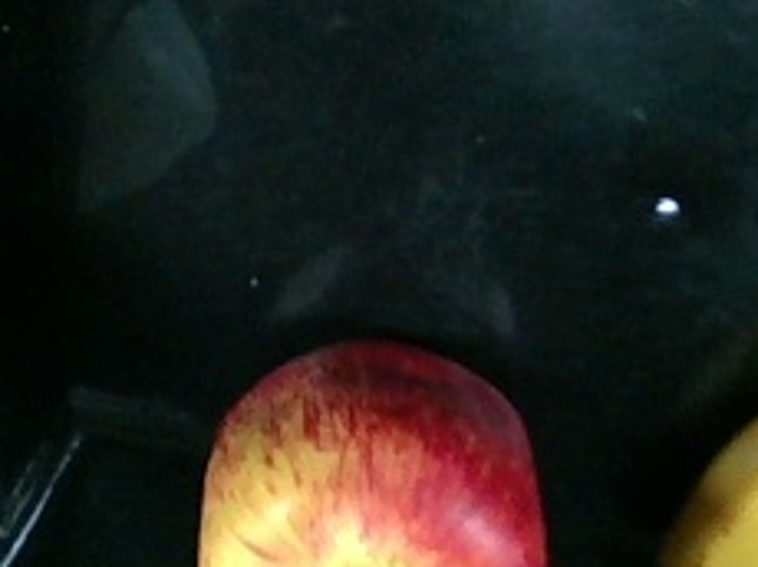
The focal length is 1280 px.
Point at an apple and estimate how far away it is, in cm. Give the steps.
Position in the image: (374, 519)
Opposite edges: (199, 543), (545, 543)
Span in the image = 545 - 199 = 346 px
Physical span ≈ 6.3 cm
Distance = focal length · physical span / span in the image = 1280 · 6.3 / 346 = 23.3 cm
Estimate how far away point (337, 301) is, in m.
0.283
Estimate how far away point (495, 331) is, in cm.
28.2
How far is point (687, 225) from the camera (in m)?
0.273
